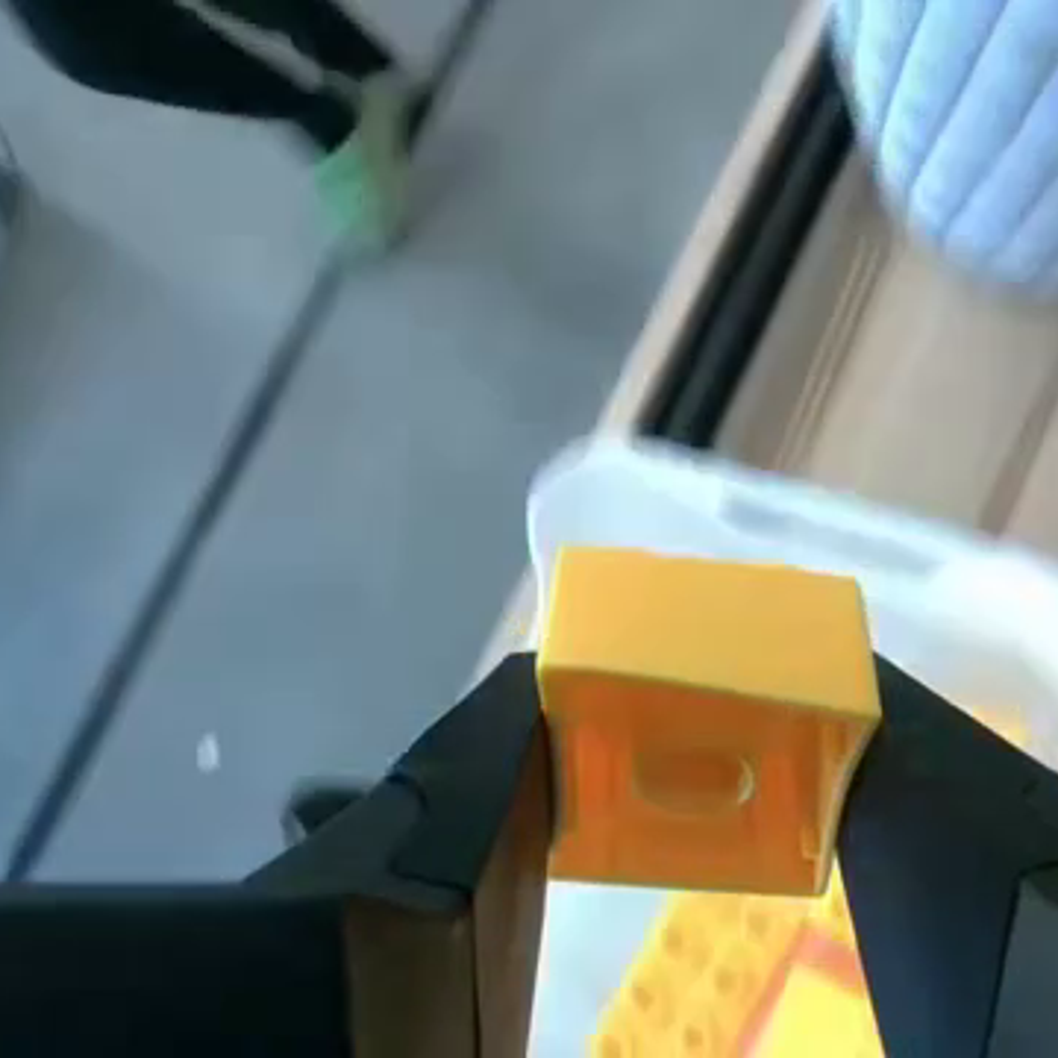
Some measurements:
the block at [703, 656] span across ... 3 cm
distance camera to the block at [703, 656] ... 9 cm
